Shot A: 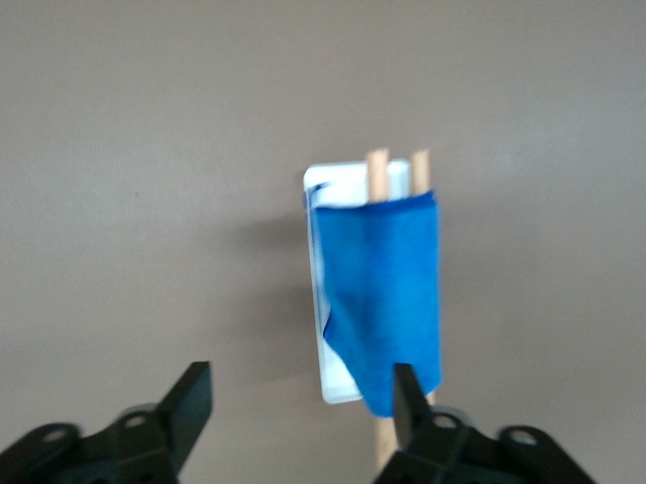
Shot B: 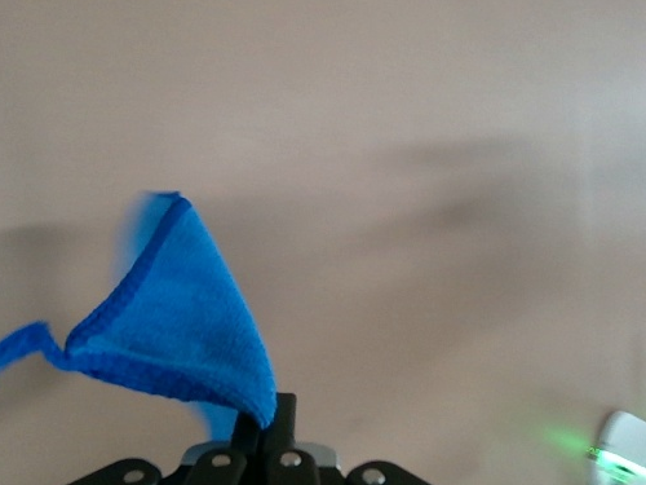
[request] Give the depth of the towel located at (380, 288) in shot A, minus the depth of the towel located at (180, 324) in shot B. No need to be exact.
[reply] 12 centimeters.
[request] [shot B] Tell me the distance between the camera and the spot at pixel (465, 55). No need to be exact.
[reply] 73 centimeters.
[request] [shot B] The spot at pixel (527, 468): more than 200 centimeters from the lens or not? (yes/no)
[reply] No.
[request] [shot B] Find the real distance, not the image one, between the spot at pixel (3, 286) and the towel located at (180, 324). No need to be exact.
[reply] 34 centimeters.
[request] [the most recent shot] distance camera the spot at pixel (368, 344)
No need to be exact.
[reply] 65 centimeters.
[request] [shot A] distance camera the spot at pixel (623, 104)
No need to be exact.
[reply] 43 centimeters.
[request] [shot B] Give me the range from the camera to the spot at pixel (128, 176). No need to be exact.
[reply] 46 centimeters.
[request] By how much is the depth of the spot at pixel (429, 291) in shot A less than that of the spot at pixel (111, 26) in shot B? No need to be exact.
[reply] 17 centimeters.
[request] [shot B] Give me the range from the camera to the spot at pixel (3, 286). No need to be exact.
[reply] 40 centimeters.
